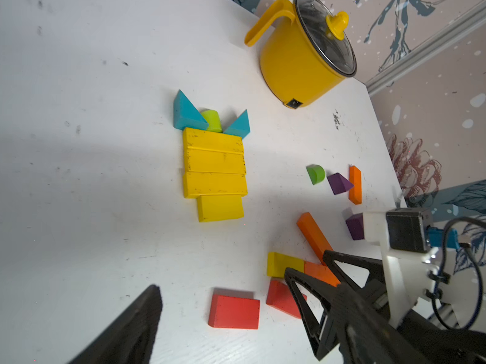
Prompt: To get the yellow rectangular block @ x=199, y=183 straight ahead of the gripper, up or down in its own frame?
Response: down

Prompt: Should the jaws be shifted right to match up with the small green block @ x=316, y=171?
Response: Yes.

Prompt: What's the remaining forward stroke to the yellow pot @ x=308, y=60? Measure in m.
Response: 0.342

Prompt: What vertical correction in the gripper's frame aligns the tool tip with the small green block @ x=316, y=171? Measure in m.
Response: down: 0.091

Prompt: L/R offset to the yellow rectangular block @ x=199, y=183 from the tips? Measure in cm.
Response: left: 6.0

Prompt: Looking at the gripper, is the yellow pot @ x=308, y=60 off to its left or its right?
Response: right

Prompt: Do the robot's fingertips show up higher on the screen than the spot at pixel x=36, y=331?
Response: Yes.

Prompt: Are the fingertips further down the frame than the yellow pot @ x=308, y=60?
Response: Yes.

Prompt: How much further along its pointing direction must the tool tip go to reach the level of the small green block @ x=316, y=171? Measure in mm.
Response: 309

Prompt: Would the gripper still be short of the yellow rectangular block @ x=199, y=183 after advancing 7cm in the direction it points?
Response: Yes.

